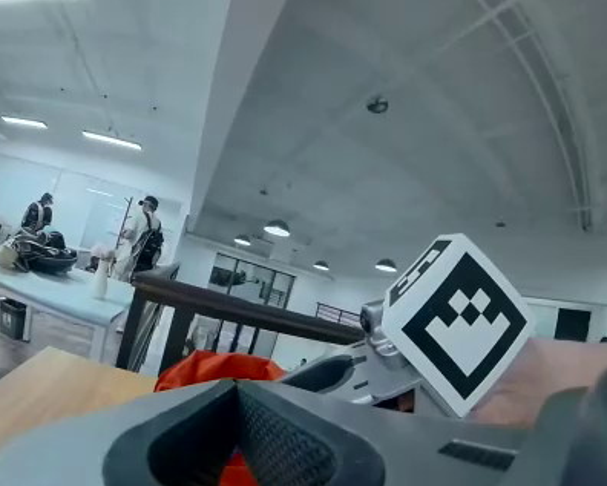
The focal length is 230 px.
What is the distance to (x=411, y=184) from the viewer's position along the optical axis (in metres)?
4.15

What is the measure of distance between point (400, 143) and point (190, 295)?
357.6cm

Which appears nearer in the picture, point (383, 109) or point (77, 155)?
point (383, 109)

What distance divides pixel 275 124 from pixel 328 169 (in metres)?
1.29

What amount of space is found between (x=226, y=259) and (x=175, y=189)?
2528 millimetres

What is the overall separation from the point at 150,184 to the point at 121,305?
4.35 m

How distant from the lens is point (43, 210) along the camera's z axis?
7.002ft

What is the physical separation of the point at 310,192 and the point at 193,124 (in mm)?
2731

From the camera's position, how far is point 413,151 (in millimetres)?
3386

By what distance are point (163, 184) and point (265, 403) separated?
5364 millimetres

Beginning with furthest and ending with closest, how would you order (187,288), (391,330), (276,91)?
(276,91) → (187,288) → (391,330)

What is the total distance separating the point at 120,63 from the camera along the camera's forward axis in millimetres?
2289

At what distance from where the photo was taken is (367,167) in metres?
4.00

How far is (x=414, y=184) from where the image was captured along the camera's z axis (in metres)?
4.13

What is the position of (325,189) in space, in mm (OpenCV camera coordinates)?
(471, -1097, 4872)

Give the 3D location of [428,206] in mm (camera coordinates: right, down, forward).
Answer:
(2467, -731, 4590)

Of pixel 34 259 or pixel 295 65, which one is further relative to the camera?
pixel 295 65

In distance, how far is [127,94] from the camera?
292.7 cm

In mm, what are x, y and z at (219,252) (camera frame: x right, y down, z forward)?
(-2321, 239, 6195)

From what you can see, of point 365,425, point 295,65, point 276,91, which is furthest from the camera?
point 276,91

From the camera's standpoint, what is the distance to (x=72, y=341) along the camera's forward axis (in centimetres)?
140.0

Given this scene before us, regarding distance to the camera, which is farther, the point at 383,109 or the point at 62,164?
the point at 62,164

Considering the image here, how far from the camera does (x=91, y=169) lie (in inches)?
137.18
